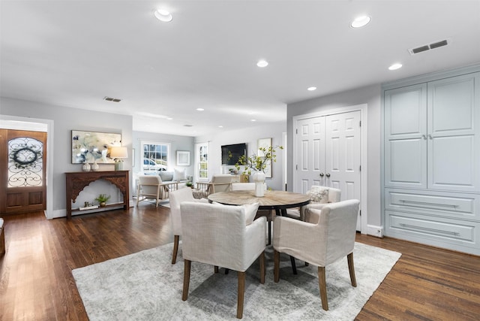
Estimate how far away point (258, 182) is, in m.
2.682
